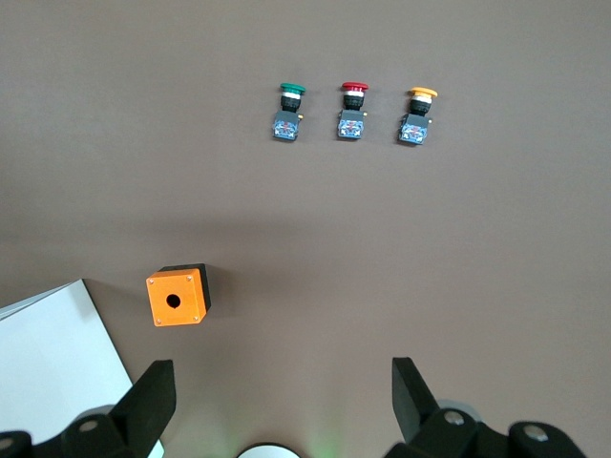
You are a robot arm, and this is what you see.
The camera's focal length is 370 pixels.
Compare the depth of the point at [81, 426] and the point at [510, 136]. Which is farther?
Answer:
The point at [510, 136]
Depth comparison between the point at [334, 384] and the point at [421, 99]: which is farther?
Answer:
The point at [334, 384]
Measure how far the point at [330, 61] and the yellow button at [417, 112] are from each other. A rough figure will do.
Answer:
149 mm
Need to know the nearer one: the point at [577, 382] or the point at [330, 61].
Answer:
The point at [330, 61]
